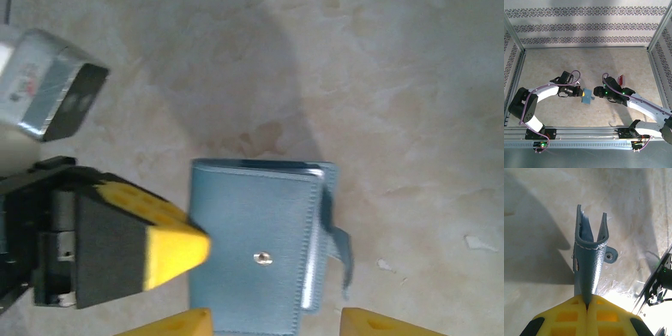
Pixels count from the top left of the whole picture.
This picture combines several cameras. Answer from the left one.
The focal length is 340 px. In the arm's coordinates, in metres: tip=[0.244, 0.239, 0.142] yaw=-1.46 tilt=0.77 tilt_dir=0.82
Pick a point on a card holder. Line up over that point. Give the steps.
Card holder: at (253, 245)
Going straight down, the gripper lands at: (393, 273)
Gap right in the picture ≈ -0.060 m
Gap up in the picture ≈ 0.019 m
Picture right, in the arm's axes = (cos(yaw), sin(yaw)) = (cos(-1.46), sin(-1.46)) = (0.111, -0.994)
Picture up, in the arm's axes = (-sin(yaw), cos(yaw)) = (0.994, 0.111)
Move = gap right × picture right + gap up × picture up = -0.060 × (0.111, -0.994) + 0.019 × (0.994, 0.111) = (0.012, 0.062) m
Target = tip + move = (0.244, 0.239) + (0.012, 0.062) = (0.256, 0.301) m
Length of the move = √(0.012² + 0.062²) = 0.063 m
Lined up already (within 0.02 m)? 0.063 ≥ 0.02, so no
